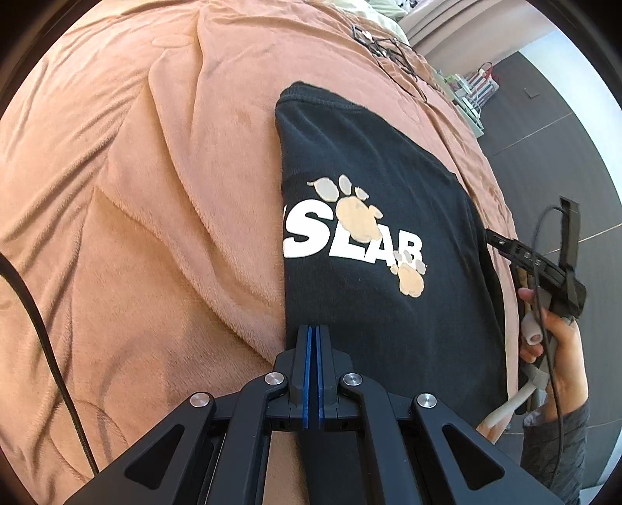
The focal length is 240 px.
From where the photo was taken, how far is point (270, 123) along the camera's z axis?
0.540 ft

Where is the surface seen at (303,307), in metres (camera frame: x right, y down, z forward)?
(-0.004, 0.021, 0.125)

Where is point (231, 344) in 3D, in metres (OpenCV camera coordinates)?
(-0.040, 0.038, 0.110)

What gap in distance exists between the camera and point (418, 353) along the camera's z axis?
14.7cm

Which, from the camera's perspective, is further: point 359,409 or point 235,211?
point 235,211

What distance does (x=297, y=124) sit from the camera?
0.513 ft

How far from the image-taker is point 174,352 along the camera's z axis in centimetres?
9.5

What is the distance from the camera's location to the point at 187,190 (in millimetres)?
115

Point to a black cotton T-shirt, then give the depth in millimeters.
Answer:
(373, 241), 154 millimeters

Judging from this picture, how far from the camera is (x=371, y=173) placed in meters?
0.18

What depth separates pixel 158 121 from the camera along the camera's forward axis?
0.12 metres

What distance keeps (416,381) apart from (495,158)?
1651 millimetres

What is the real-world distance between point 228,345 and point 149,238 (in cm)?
6.8

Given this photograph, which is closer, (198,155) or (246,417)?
(246,417)

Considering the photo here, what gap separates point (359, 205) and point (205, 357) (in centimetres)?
13.4

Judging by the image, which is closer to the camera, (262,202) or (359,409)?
(359,409)

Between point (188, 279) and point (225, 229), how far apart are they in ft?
0.11

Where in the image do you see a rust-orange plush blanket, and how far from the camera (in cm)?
[136, 194], 10.1 cm

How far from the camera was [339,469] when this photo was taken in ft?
0.35
